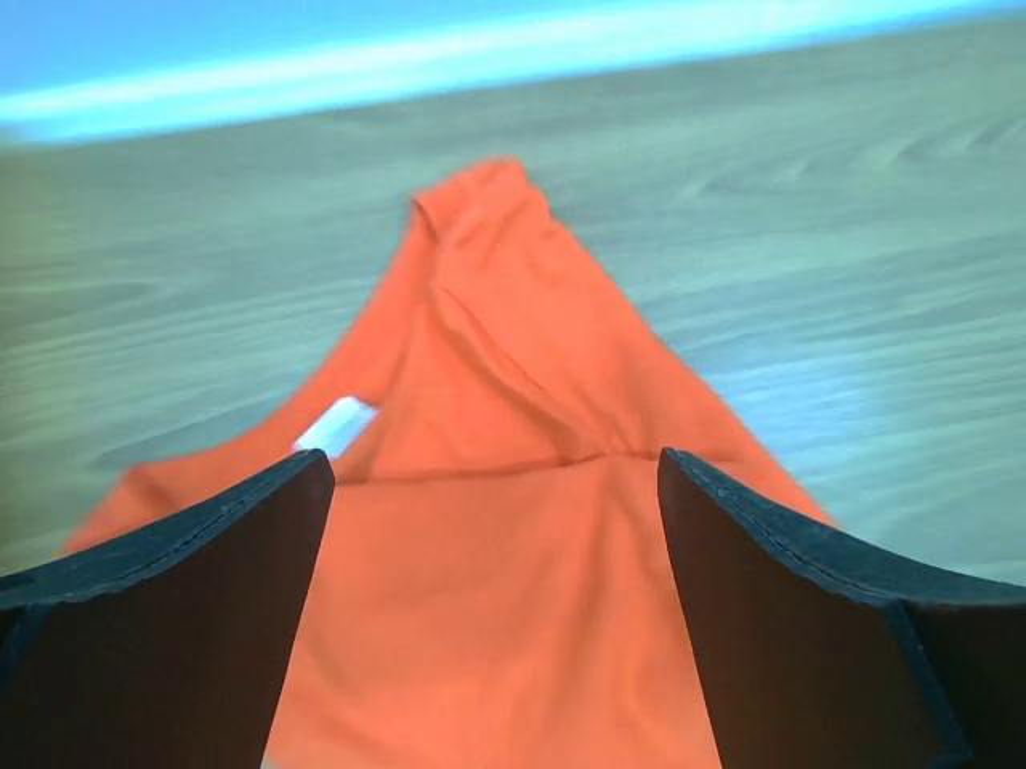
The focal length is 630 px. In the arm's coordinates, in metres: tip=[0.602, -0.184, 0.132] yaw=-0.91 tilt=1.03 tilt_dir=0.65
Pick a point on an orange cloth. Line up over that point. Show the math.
Orange cloth: at (492, 624)
Where the gripper would land: (499, 469)
Gap right in the picture ≈ -0.002 m
Gap up in the picture ≈ -0.062 m
Picture right, in the arm's axes = (cos(yaw), sin(yaw)) = (cos(-0.91), sin(-0.91)) = (0.614, -0.790)
Picture up, in the arm's axes = (-sin(yaw), cos(yaw)) = (0.790, 0.614)
Move = gap right × picture right + gap up × picture up = -0.002 × (0.614, -0.790) + (-0.062) × (0.790, 0.614) = (-0.050, -0.036) m
New position = tip + move = (0.602, -0.184) + (-0.050, -0.036) = (0.552, -0.220) m
Length of the move = √((-0.050)² + (-0.036)²) = 0.062 m
Already lined up (within 0.02 m)? 0.062 ≥ 0.02, so no
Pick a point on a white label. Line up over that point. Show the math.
White label: at (340, 425)
Where the gripper would land: (499, 469)
Gap right in the picture ≈ -0.066 m
Gap up in the picture ≈ 0.019 m
Picture right, in the arm's axes = (cos(yaw), sin(yaw)) = (cos(-0.91), sin(-0.91)) = (0.614, -0.790)
Picture up, in the arm's axes = (-sin(yaw), cos(yaw)) = (0.790, 0.614)
Move = gap right × picture right + gap up × picture up = -0.066 × (0.614, -0.790) + 0.019 × (0.790, 0.614) = (-0.026, 0.064) m
New position = tip + move = (0.602, -0.184) + (-0.026, 0.064) = (0.576, -0.120) m
Length of the move = √((-0.026)² + 0.064²) = 0.069 m
Already lined up (within 0.02 m)? 0.069 ≥ 0.02, so no
